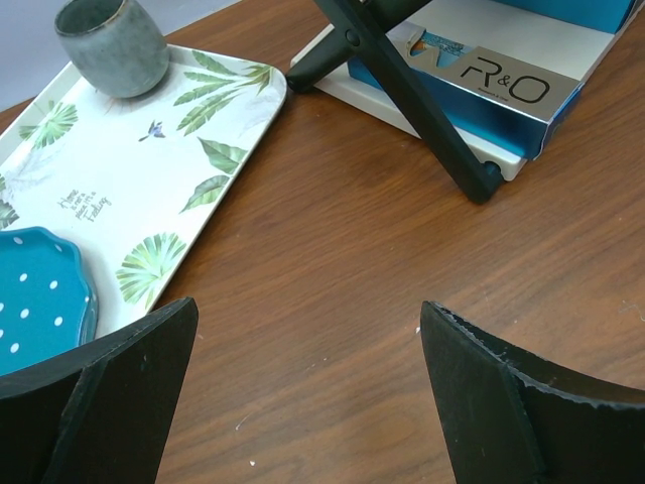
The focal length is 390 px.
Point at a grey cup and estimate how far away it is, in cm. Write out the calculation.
Position in the image: (117, 47)
Endpoints: (76, 67), (150, 18)
Size in the image = sqrt((150 - 76)**2 + (67 - 18)**2) = 89 px
Real size ~ 9.1 cm
Depth = focal length * real size / size in the image = 390 * 9.1 / 89 = 39.9 cm
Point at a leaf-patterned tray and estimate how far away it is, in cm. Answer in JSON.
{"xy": [126, 178], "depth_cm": 39.8}
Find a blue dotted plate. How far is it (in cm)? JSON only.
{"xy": [47, 294], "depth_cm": 33.9}
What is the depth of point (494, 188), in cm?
30.6
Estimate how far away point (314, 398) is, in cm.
28.1
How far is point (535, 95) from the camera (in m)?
0.274
